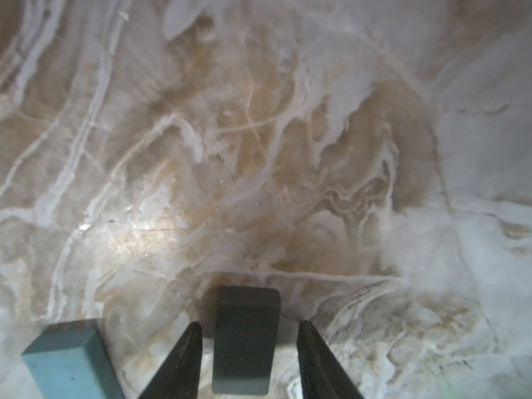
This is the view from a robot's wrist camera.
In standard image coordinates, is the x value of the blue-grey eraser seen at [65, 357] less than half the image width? Yes
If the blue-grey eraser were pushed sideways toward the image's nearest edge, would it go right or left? Left
